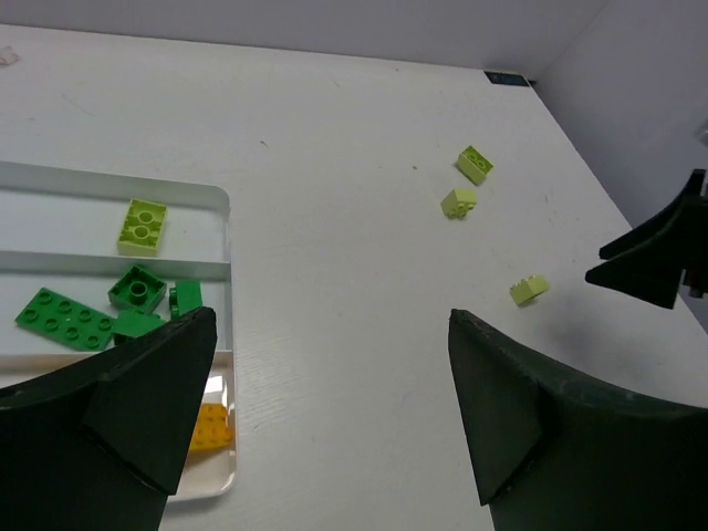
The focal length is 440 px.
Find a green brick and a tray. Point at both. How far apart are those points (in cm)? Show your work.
Green brick: pixel (52, 315), depth ≈ 32.8 cm
Tray: pixel (62, 216), depth ≈ 37.7 cm
Gap in the image plane ≈ 8.6 cm
Depth gap = 37.7 - 32.8 = 4.9 cm
Total distance = sqrt(gap in the image plane^2 + depth gap^2) = sqrt(8.6^2 + 4.9^2) = 9.9 cm
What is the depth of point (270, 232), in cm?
45.2
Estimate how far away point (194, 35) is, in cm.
53.7
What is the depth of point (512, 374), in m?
0.09
